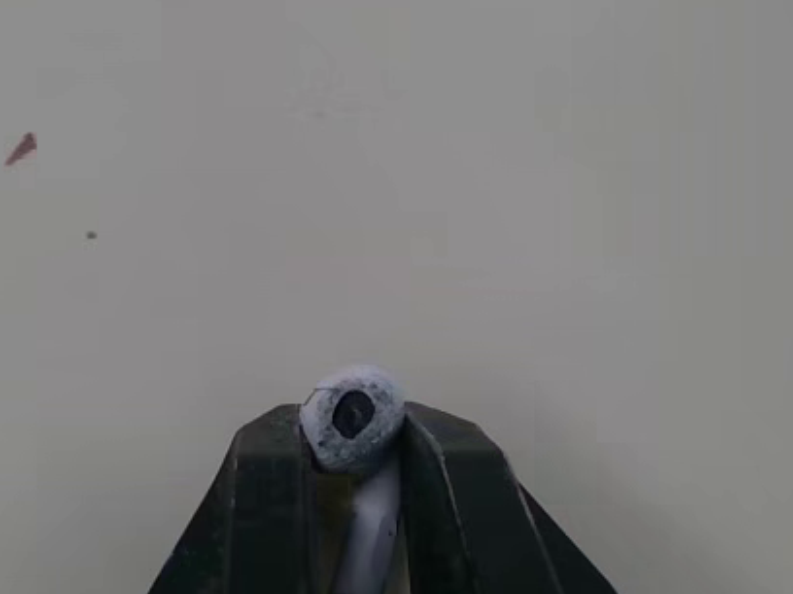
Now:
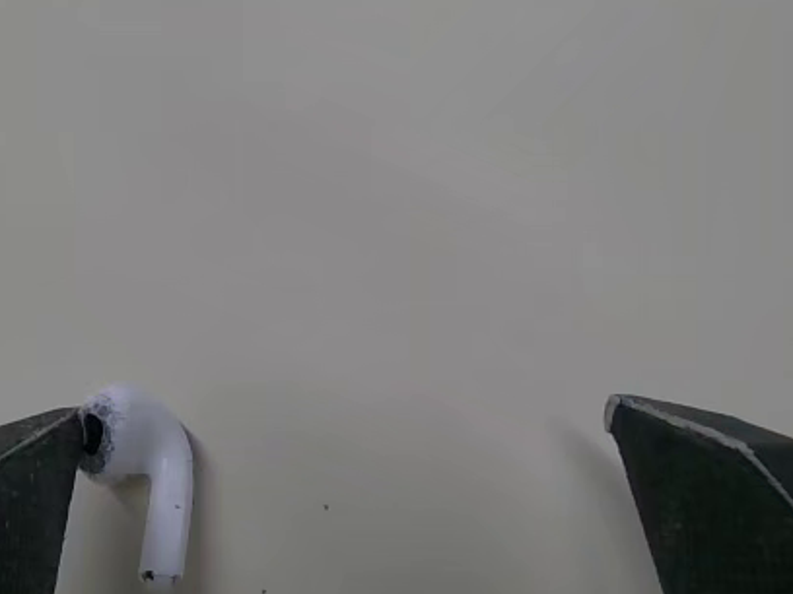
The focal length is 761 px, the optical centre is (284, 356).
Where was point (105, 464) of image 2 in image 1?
moved
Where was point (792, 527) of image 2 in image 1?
on the gripper
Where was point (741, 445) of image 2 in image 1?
on the gripper
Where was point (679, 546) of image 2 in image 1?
on the gripper
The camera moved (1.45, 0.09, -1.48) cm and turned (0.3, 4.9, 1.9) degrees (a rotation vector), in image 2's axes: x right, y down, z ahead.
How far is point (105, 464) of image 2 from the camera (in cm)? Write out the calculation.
Same point in image 1: it moved, so can't triangulate
Depth by eye ≈ 10.5 cm
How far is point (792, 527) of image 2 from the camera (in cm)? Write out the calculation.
Same point in image 1: it moves with the camera, so can't triangulate
Depth by eye ≈ 6.5 cm
